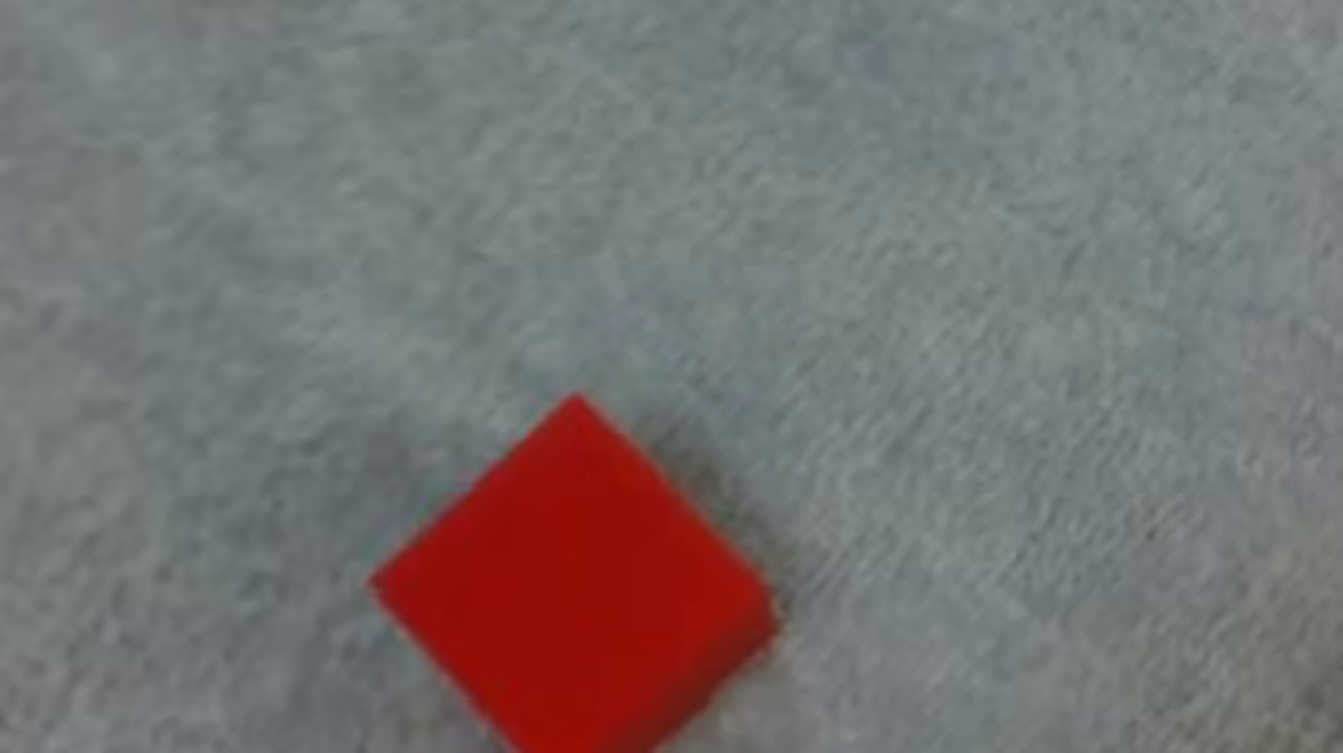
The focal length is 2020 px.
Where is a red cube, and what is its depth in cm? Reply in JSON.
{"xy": [574, 594], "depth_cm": 26.8}
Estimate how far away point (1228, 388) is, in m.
0.312
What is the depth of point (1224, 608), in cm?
30.4
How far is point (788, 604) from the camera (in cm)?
30.5
